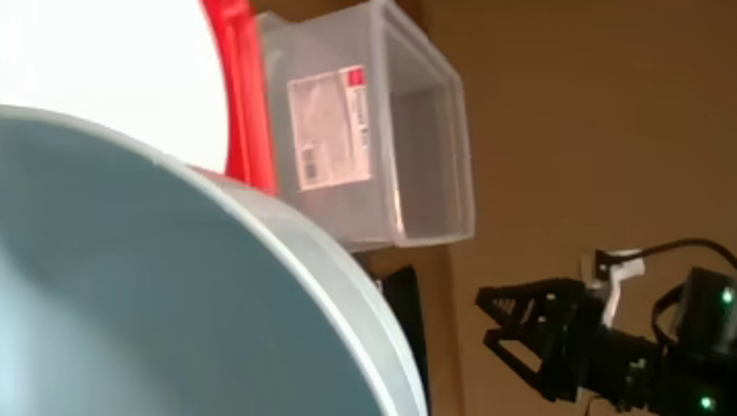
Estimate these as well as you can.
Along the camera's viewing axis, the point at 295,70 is twenty inches out.
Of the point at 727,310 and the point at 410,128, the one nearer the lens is the point at 727,310.
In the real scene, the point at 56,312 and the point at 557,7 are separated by thirty-nine inches, point to point.
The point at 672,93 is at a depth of thirty-eight inches.
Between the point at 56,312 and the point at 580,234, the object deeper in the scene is the point at 580,234.
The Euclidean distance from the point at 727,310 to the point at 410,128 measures sixteen inches.
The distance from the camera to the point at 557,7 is forty inches.
